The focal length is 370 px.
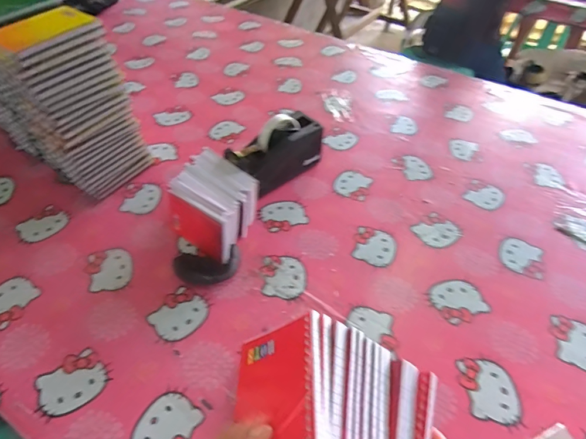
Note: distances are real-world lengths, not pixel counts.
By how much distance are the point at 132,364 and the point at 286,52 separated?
3.149 ft

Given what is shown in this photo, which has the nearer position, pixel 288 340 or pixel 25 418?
pixel 288 340

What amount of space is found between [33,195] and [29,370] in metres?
0.349

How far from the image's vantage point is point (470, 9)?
1521 mm

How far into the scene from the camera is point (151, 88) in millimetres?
962

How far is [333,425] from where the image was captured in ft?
0.792

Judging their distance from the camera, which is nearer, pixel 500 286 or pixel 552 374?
pixel 552 374

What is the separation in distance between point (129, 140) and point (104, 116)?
7.4cm

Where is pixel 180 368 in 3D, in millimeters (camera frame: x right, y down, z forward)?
(-149, 198, 495)

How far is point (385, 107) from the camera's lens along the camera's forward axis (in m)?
0.934

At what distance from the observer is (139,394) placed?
1.548 feet

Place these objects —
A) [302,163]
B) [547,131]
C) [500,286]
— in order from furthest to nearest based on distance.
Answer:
[547,131], [302,163], [500,286]

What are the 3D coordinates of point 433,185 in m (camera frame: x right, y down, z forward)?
(0.281, -0.069, 0.746)

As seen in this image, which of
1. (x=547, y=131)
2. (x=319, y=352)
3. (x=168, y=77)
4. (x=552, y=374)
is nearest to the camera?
(x=319, y=352)

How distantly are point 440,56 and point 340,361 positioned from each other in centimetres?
174.5

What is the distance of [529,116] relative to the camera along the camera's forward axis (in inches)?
37.12

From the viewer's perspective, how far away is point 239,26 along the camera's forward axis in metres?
1.225

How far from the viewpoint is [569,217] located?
697mm

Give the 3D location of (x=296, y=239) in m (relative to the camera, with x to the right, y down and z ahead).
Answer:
(0.006, 0.034, 0.647)

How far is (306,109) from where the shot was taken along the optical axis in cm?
91.6

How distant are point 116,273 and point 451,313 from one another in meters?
0.520

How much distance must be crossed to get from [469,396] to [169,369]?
0.393 m

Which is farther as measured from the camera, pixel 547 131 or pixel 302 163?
pixel 547 131
